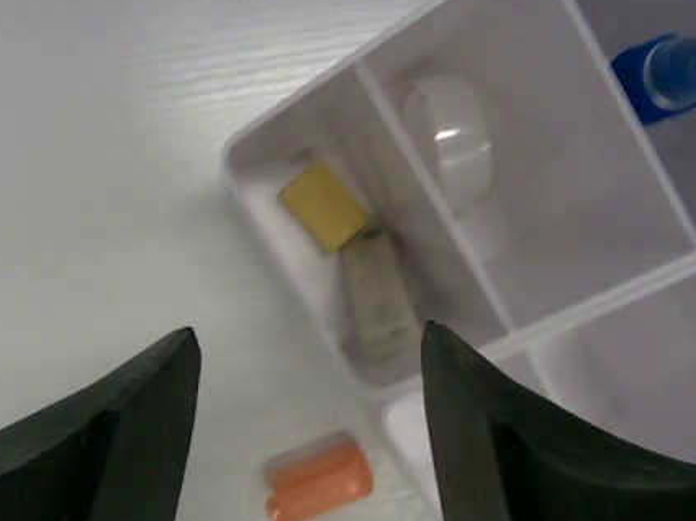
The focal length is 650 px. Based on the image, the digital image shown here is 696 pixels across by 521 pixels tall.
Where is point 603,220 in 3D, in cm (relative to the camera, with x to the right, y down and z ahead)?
(8.1, -1.3, 20.7)

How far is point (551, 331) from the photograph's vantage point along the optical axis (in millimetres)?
186

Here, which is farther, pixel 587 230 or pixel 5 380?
pixel 5 380

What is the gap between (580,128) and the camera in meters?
0.190

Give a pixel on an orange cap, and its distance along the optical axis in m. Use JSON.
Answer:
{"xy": [316, 482], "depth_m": 0.264}

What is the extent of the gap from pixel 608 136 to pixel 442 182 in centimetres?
6.9

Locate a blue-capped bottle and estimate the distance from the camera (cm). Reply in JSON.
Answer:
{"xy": [682, 71], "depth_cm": 16.3}

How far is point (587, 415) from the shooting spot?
28.7 centimetres

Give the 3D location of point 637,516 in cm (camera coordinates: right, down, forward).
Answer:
(2.0, 1.8, 4.6)

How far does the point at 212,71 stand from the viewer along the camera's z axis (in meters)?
0.261

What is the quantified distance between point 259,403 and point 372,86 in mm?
149

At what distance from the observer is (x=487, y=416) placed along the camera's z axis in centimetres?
9.1

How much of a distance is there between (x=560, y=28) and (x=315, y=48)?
0.121 meters

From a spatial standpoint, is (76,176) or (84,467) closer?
(84,467)

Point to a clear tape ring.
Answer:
[447,143]

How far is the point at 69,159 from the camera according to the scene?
0.834ft

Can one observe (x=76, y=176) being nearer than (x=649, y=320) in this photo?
No

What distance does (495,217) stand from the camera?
0.904 feet

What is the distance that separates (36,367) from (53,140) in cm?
9.2

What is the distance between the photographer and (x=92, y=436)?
86 mm
